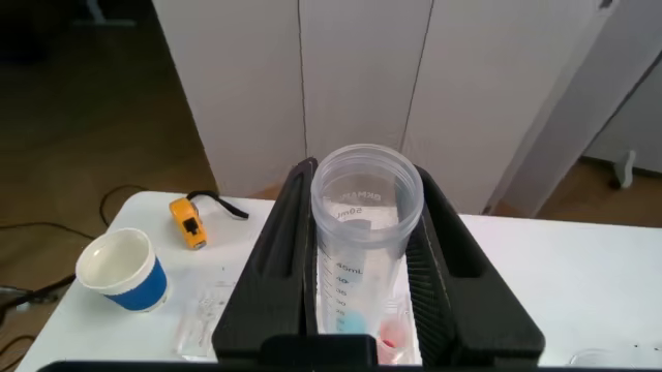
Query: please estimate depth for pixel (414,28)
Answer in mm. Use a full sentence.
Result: Pixel (414,28) lies at roughly 1005 mm from the camera.
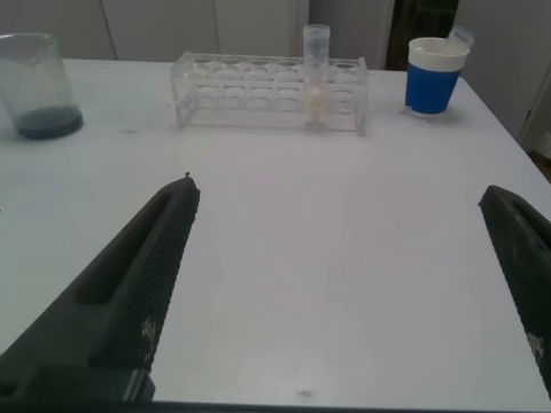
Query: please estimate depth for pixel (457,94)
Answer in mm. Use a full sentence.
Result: Pixel (457,94) lies at roughly 563 mm from the camera.
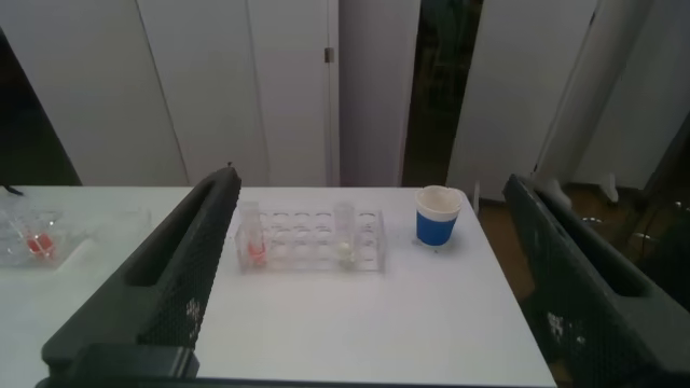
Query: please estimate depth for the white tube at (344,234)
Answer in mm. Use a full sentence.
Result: The white tube at (344,234) lies at roughly 565 mm from the camera.
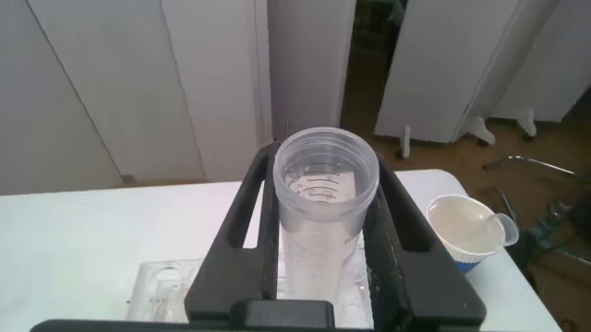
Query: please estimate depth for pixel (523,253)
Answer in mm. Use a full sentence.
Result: Pixel (523,253) lies at roughly 984 mm from the camera.
